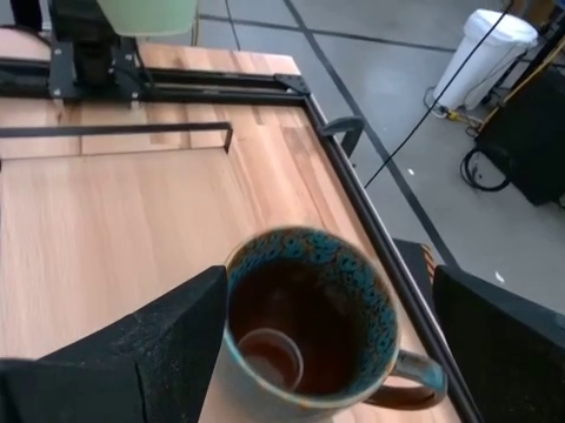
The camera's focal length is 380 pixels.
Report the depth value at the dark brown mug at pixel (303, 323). 27 cm from the camera.
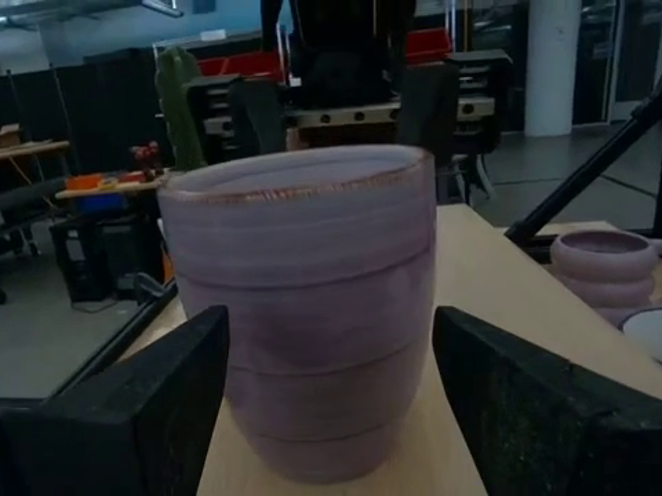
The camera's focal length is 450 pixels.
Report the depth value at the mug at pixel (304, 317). 12 cm from the camera.
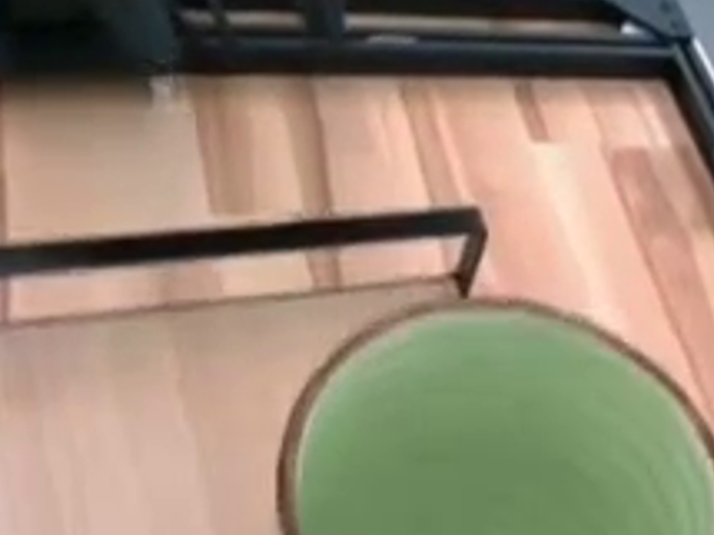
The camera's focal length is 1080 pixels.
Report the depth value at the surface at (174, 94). 62 cm from the camera.
